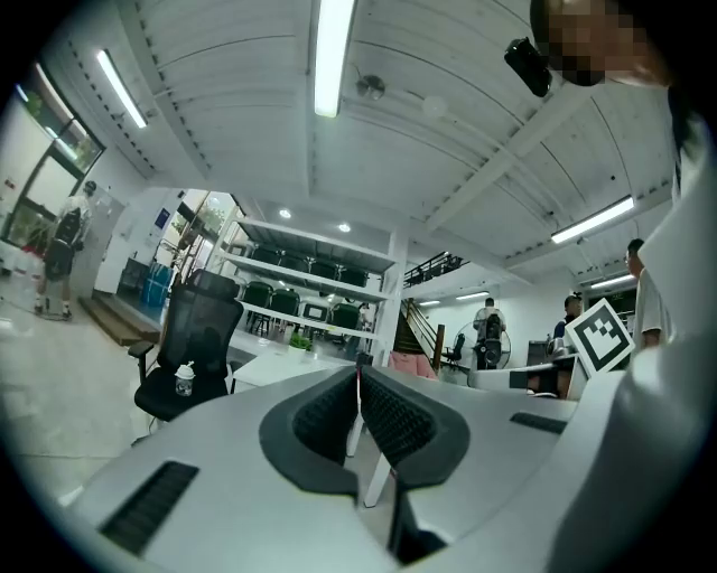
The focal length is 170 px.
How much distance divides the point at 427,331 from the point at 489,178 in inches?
201.39

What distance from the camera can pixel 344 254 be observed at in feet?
6.743

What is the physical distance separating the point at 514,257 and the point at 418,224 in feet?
7.727

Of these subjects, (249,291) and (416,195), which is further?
(416,195)

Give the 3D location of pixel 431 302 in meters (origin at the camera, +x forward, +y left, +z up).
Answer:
(6.328, -2.869, -0.822)

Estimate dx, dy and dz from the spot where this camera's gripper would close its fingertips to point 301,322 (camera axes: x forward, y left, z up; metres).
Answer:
(1.410, 0.540, -0.332)

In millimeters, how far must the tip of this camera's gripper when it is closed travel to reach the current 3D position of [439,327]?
5410

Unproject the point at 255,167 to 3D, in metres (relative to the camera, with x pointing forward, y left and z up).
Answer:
(2.072, 1.574, 1.761)

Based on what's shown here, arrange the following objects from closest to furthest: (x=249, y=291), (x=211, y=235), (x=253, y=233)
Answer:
(x=249, y=291) → (x=253, y=233) → (x=211, y=235)

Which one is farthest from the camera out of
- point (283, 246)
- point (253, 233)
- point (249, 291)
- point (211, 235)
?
point (211, 235)

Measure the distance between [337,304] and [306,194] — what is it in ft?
5.821

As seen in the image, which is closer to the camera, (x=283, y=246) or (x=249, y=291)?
(x=249, y=291)

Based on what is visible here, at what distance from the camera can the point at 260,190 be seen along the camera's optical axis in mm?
2382

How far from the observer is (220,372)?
35.57 inches

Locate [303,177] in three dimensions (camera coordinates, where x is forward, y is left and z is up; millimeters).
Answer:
(2016, 750, 1412)

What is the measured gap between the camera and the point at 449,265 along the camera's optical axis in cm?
557.8

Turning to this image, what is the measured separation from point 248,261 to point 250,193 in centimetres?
168.6

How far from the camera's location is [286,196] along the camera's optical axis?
8.031 ft

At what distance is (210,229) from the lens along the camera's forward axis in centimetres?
464.6

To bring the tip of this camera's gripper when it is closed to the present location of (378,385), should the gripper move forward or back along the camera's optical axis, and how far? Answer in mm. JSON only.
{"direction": "back", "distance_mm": 20}

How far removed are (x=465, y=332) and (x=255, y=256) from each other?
598.1cm

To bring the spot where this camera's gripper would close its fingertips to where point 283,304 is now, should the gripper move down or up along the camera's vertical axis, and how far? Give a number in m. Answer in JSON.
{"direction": "down", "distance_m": 0.185}

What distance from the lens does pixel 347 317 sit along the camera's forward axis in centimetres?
175.2

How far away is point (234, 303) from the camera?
110.5cm

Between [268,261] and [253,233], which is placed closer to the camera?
[268,261]

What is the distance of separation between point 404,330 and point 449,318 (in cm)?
178.9

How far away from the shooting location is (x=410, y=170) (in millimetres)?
1868
